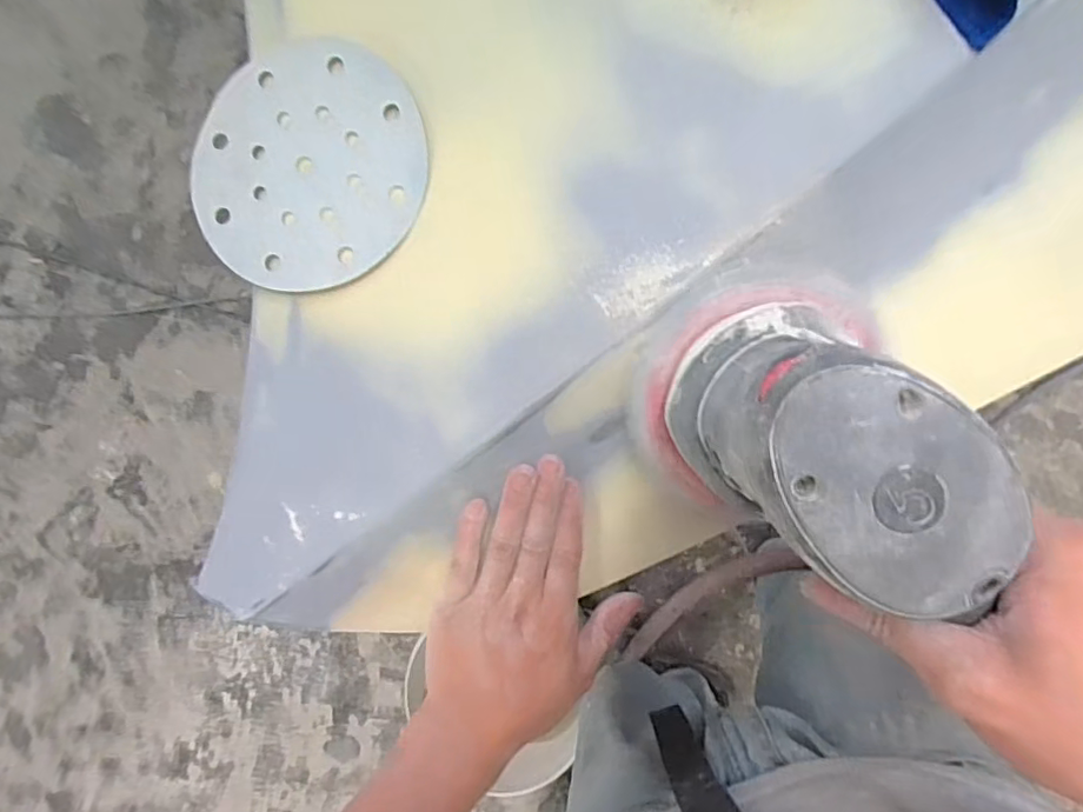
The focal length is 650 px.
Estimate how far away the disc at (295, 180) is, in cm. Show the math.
Opposite edges: (308, 38), (308, 294)
Real size: about 15.2 cm
Size in the image = 294 - 38 = 256 px
Depth = focal length * real size / size in the image = 650 * 15.2 / 256 = 38.6 cm
